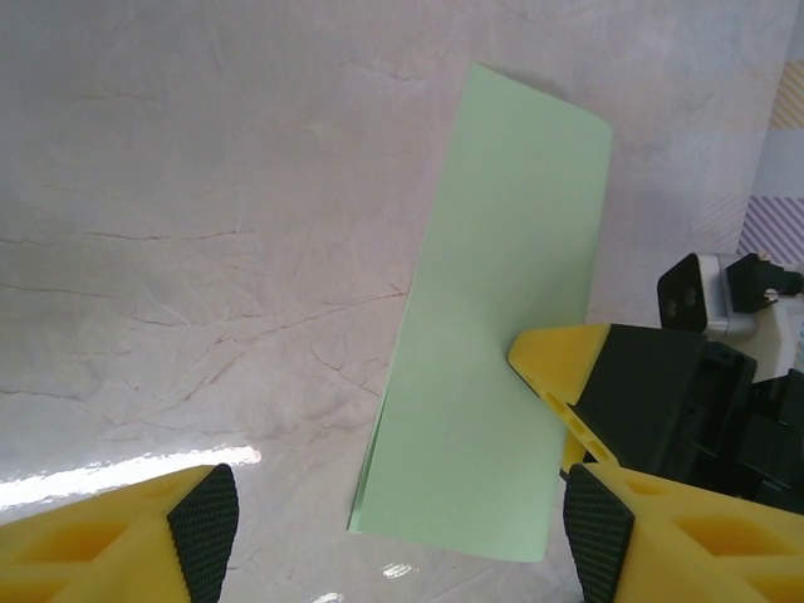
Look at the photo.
Align with the paper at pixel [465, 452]: left or right? Right.
How much reach is still needed along the approach axis to get level with the paper? 10.3 cm.
